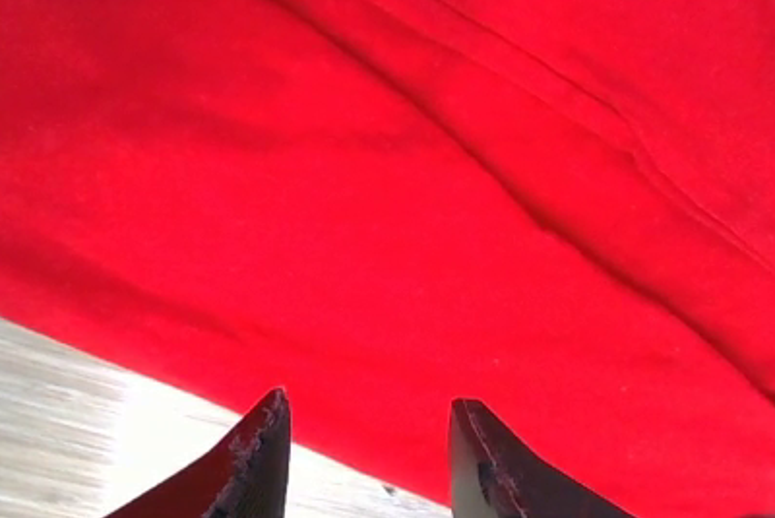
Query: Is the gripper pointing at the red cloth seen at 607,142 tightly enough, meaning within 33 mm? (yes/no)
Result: no
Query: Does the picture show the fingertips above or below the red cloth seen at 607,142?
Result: below
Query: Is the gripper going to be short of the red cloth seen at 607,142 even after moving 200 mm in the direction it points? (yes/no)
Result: no
